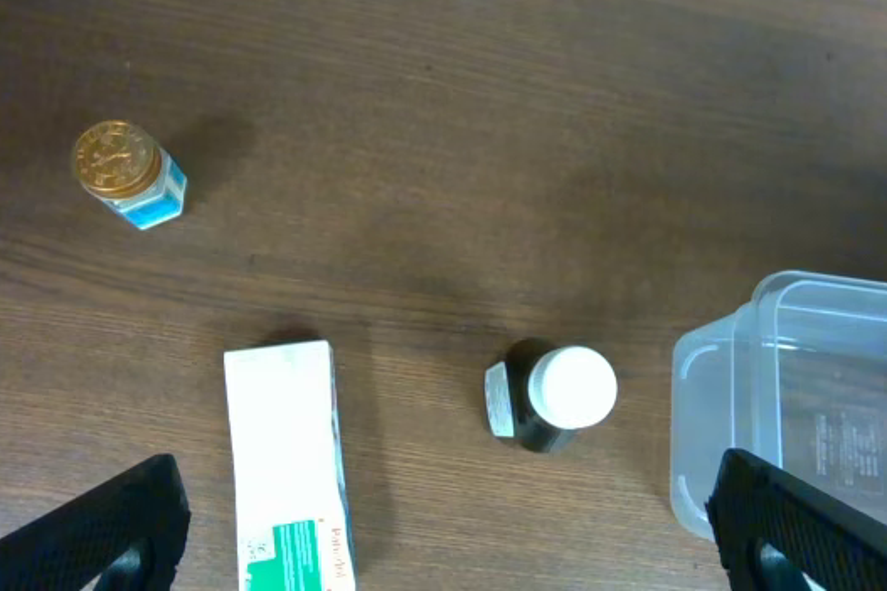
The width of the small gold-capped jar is 4.1 centimeters.
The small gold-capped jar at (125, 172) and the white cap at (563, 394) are 23.2 centimeters apart.
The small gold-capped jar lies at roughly 26.6 centimeters from the camera.
